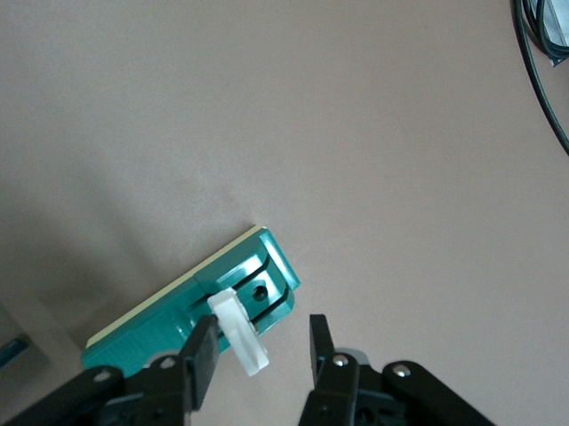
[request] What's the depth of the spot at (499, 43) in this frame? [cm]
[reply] 32.7 centimeters.
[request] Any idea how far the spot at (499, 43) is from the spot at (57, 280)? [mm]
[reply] 411 millimeters.
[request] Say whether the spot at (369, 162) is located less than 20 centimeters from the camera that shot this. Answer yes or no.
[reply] No.
